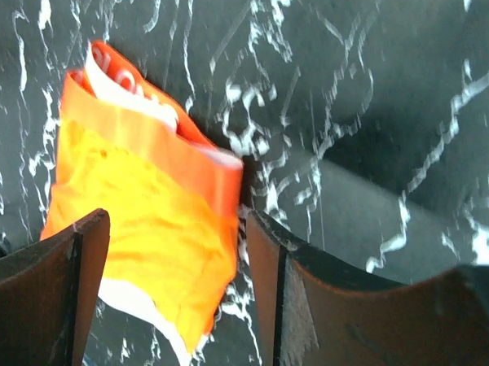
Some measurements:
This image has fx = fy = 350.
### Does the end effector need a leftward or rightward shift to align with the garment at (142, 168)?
left

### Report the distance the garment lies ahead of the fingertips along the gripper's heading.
8.4 centimeters

